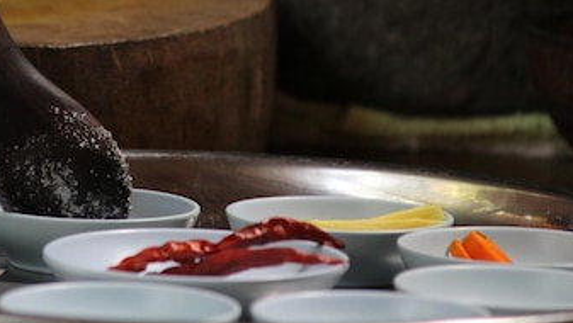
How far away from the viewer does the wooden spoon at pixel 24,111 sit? 98.2 cm
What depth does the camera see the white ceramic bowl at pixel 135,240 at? 91.8 cm
